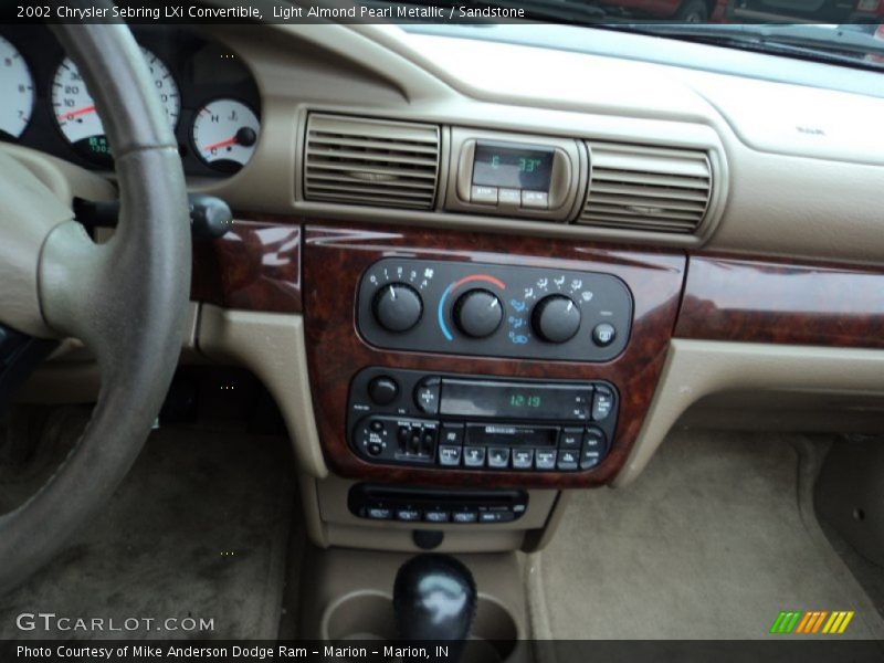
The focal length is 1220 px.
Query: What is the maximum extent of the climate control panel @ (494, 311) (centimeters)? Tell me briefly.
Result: I'd put the climate control panel @ (494, 311) at 21.5 cm.
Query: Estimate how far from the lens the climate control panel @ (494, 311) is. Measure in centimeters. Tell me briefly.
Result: Around 93.9 cm.
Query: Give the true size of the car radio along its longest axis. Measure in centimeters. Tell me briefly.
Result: Roughly 21.5 cm.
